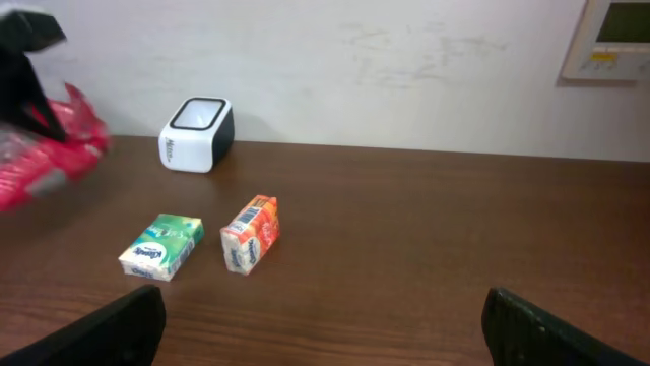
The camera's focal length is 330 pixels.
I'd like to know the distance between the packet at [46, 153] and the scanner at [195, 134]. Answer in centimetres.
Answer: 21.8
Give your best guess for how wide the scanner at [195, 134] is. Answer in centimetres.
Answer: 11.9
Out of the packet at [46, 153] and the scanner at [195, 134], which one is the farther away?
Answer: scanner
